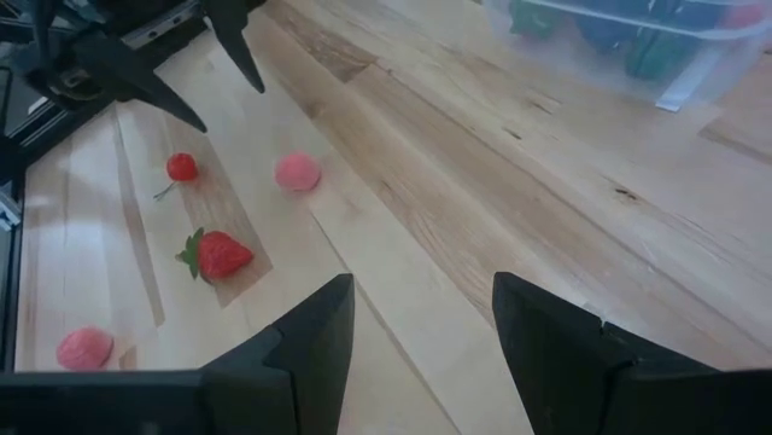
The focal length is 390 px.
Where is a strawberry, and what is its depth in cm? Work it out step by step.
Pixel: (215, 255)
Edges: (195, 233), (231, 274)
Apparent size = √((231 − 195)² + (274 − 233)²) = 55 px
Physical size ≈ 3.8 cm
Distance = focal length × physical size / apparent size = 390 × 3.8 / 55 = 26.9 cm
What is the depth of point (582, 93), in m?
0.25
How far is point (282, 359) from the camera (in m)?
0.06
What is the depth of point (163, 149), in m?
0.41
